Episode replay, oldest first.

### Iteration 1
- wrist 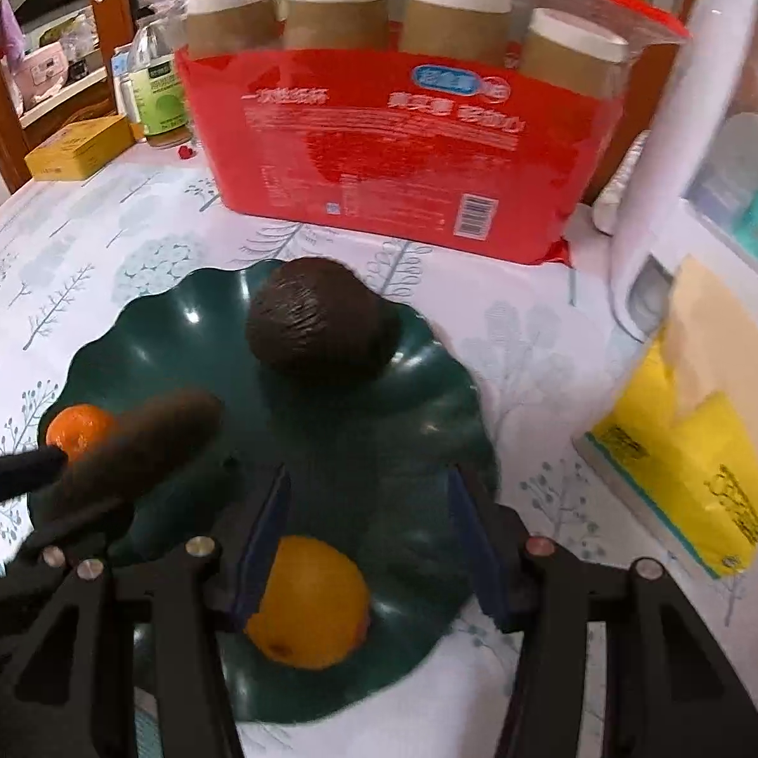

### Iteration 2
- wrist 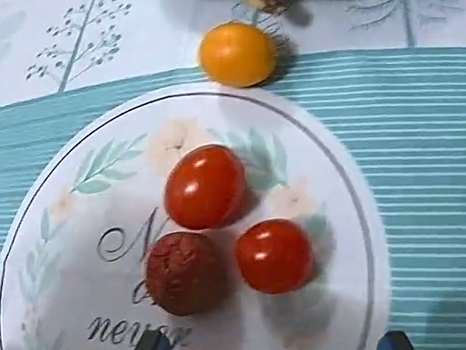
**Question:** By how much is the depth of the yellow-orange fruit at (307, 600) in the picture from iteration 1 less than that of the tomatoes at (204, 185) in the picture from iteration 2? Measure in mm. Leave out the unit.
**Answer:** 60

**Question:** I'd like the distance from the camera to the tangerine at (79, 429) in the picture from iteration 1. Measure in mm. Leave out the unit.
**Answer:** 146

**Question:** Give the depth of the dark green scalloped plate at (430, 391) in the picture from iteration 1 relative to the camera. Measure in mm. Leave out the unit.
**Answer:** 189

